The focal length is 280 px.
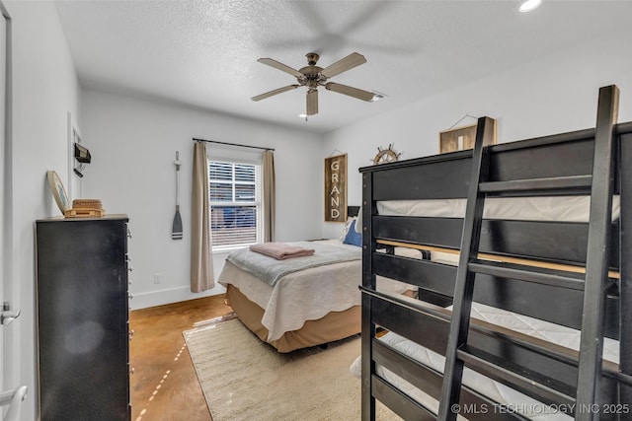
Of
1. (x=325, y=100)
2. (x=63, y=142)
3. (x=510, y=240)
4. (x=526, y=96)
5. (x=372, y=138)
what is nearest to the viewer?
(x=510, y=240)

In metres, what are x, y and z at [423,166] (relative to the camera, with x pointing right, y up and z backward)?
(0.44, 0.18, -1.14)

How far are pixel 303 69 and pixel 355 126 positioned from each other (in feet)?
8.21

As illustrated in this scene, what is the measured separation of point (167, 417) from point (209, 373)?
0.45 m

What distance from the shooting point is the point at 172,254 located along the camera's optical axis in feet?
12.4

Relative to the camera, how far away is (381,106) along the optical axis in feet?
12.9

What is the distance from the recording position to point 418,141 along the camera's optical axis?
371 cm

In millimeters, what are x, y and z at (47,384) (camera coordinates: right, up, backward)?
(-1334, -865, -1390)

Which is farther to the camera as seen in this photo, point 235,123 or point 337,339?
point 235,123

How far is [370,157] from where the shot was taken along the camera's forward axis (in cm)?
438

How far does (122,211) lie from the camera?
3.48 metres

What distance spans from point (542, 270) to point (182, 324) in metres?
3.29

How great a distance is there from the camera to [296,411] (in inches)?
69.6

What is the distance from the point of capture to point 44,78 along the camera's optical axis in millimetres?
1683

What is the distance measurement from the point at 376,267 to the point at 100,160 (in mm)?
3599

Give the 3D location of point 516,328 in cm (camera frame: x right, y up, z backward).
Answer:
(89, -53, -124)

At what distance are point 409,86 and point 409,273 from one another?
9.02 feet

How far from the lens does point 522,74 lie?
2721 millimetres

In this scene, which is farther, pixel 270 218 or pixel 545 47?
pixel 270 218

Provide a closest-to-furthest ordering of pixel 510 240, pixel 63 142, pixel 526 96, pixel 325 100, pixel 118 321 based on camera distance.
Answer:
1. pixel 510 240
2. pixel 118 321
3. pixel 63 142
4. pixel 526 96
5. pixel 325 100

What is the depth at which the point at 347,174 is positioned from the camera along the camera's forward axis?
15.7ft

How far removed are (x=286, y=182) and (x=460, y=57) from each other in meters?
3.09

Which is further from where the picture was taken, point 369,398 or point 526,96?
point 526,96
